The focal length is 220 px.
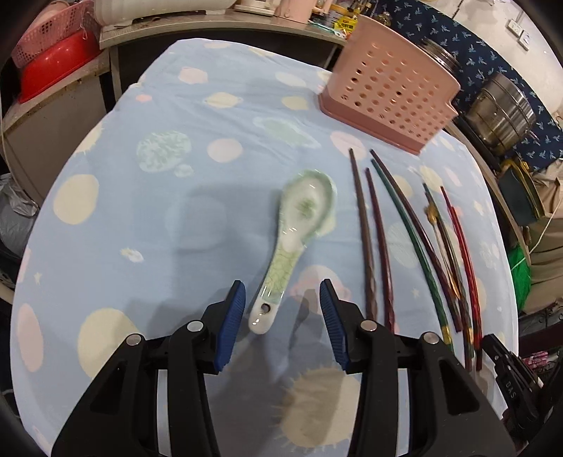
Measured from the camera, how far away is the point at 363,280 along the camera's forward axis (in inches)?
6.01

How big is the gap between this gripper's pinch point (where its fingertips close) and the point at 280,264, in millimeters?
13

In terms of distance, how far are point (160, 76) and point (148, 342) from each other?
30.1 cm

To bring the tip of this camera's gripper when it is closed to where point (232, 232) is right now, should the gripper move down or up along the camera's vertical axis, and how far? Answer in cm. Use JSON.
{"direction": "up", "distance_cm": 3.2}

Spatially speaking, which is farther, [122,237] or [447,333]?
[447,333]

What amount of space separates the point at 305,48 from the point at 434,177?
0.750 meters

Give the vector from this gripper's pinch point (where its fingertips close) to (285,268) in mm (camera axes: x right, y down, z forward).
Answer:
(3, -9, 6)

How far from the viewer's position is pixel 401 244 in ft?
0.599

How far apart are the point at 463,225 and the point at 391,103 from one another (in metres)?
0.205

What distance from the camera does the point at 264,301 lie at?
123 millimetres

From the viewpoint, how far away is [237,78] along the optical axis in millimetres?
236

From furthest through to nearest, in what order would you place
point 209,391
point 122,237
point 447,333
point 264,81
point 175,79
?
point 264,81, point 175,79, point 447,333, point 122,237, point 209,391

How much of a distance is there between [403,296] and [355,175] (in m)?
0.124

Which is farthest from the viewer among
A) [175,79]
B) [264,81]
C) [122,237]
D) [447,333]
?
[264,81]

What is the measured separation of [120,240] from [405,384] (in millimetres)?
238

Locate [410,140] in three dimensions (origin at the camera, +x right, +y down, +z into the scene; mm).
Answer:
(194, -132, 266)

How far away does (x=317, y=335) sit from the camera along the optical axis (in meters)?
0.124

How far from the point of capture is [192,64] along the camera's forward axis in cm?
22.7

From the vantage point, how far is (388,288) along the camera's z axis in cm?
15.2

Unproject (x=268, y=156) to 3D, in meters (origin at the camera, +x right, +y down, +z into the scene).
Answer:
(-0.011, -0.064, 0.184)

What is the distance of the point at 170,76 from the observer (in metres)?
0.206

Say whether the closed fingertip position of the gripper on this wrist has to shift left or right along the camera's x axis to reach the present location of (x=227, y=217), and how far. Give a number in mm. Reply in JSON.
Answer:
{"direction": "left", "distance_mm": 37}

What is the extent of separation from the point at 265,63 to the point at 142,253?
323mm

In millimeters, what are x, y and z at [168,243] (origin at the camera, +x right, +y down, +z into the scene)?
(-74, 10, 127)

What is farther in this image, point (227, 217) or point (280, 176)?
point (280, 176)

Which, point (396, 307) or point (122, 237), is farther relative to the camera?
point (396, 307)

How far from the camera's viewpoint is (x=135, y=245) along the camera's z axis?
11.9cm
